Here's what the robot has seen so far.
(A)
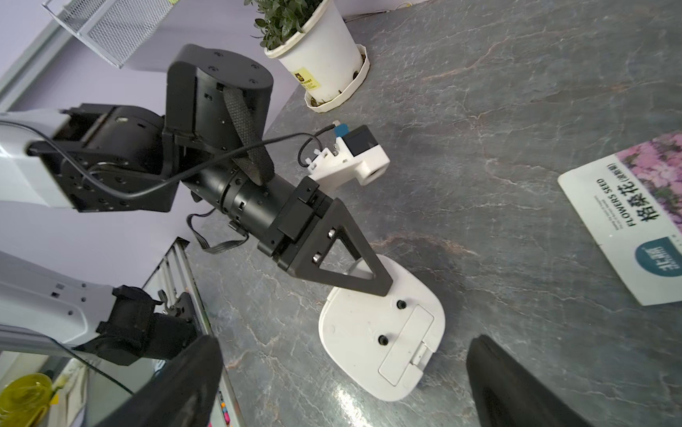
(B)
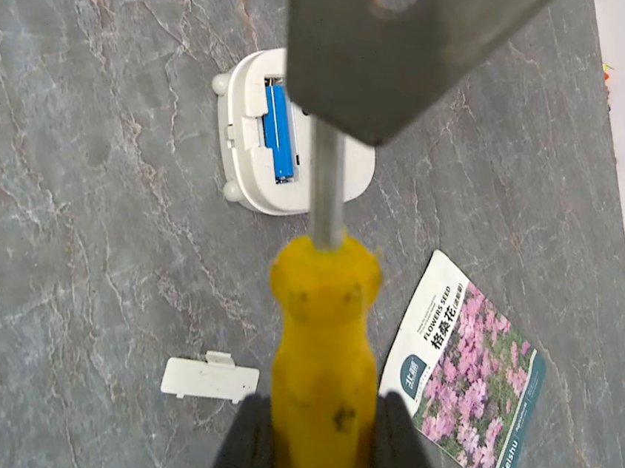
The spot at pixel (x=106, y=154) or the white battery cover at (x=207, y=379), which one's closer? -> The spot at pixel (x=106, y=154)
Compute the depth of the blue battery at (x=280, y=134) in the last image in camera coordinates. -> 274 millimeters
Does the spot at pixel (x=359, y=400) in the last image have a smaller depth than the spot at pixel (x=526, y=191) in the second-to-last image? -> Yes
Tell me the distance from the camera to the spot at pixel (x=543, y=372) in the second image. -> 475 millimeters
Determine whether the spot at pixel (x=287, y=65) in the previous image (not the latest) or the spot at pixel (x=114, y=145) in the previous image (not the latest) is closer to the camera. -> The spot at pixel (x=114, y=145) in the previous image (not the latest)
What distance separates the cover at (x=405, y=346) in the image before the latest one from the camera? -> 218 millimeters
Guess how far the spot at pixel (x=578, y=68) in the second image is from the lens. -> 521 millimeters
